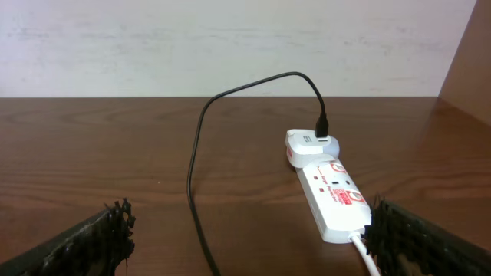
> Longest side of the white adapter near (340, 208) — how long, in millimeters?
152 millimeters
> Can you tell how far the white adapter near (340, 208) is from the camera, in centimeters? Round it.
28 centimeters
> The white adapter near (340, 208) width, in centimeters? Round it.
6 centimeters
